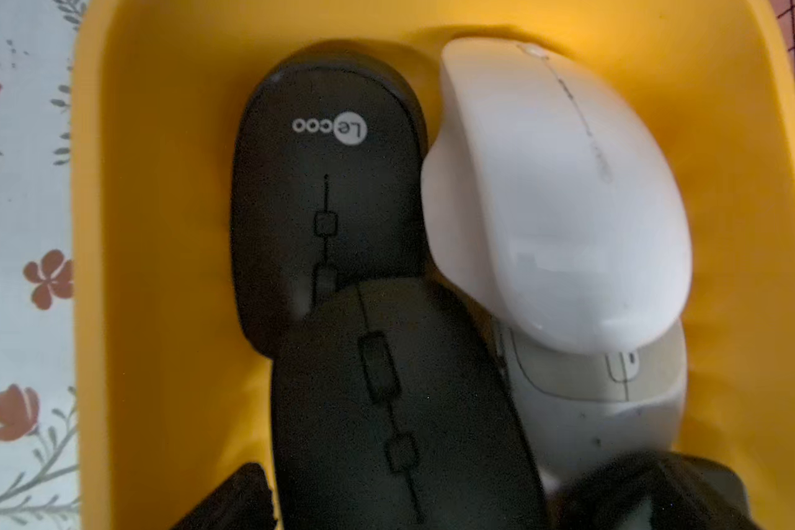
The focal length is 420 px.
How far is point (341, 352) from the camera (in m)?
0.095
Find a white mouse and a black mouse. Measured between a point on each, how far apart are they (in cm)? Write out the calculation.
White mouse: pixel (554, 209), depth ~ 9.7 cm
Black mouse: pixel (410, 491), depth ~ 8.5 cm
Difference across the image ~ 6.4 cm
Depth difference = 9.7 - 8.5 = 1.2 cm
Straight-line distance = sqrt(difference across the image**2 + depth difference**2) = sqrt(6.4**2 + 1.2**2) = 6.5 cm
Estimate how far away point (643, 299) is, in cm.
9.5
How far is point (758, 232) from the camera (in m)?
0.108
